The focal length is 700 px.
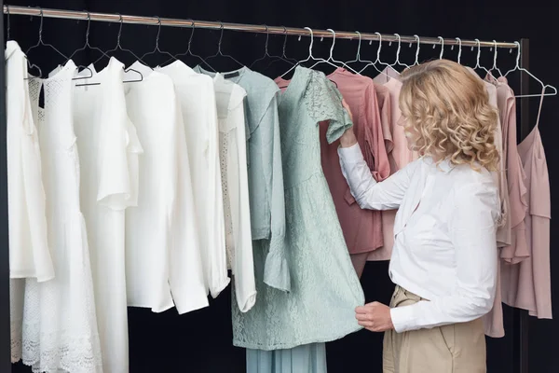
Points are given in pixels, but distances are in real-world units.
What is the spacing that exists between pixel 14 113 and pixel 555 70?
3.09m

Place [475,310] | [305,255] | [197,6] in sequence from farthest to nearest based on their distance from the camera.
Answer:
[197,6]
[305,255]
[475,310]

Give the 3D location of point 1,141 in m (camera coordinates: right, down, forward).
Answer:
(-0.79, -0.13, 1.98)

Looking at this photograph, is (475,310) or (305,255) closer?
(475,310)

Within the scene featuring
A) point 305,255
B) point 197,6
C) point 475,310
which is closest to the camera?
point 475,310

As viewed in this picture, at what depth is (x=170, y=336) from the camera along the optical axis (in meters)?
3.54

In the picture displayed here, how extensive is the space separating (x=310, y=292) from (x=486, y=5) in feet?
7.54

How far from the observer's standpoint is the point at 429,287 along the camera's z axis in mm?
2211

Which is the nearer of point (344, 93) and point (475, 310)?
point (475, 310)

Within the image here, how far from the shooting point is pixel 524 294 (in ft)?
10.0

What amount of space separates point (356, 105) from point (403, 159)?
11.4 inches

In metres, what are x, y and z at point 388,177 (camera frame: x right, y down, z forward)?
(0.41, -0.03, 2.61)

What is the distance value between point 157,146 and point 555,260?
8.96 ft

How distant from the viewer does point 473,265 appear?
204 centimetres

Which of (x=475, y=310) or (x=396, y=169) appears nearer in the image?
(x=475, y=310)

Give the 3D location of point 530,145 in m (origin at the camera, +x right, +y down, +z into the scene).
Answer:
(1.09, -0.18, 3.04)

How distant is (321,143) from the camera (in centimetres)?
267

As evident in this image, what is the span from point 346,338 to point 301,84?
196 centimetres

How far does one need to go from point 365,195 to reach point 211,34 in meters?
1.25

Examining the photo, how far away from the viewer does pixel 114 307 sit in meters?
2.20

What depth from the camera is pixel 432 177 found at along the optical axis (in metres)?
2.22

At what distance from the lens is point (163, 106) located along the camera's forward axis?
2.24 m

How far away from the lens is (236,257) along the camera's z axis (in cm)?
241
